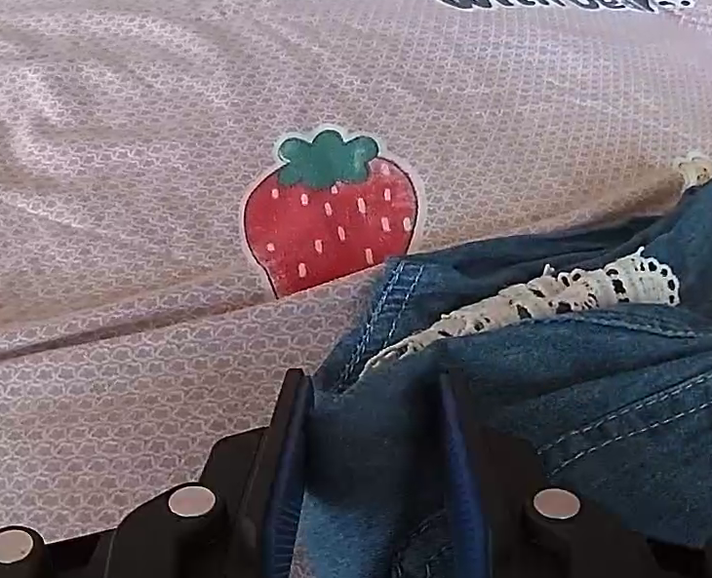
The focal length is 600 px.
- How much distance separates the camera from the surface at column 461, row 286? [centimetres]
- 15.1 centimetres.
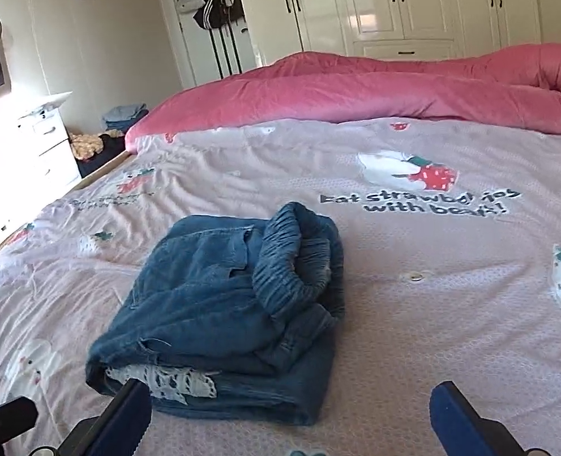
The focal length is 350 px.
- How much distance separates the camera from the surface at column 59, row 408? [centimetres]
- 23.1 centimetres.
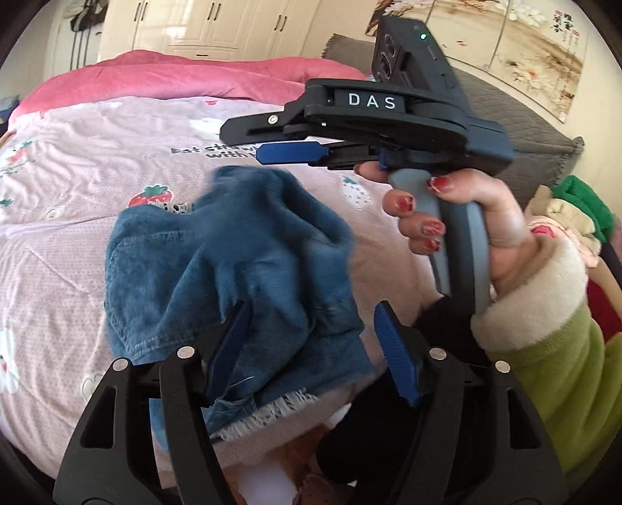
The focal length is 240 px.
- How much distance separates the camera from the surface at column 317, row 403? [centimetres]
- 17.7 centimetres.
